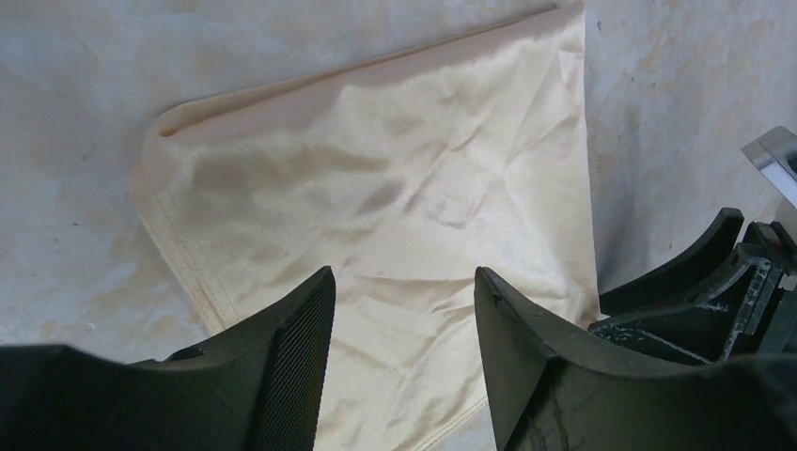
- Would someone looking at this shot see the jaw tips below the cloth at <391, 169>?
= yes
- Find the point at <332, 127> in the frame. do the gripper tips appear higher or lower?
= lower
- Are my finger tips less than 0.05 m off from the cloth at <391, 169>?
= no
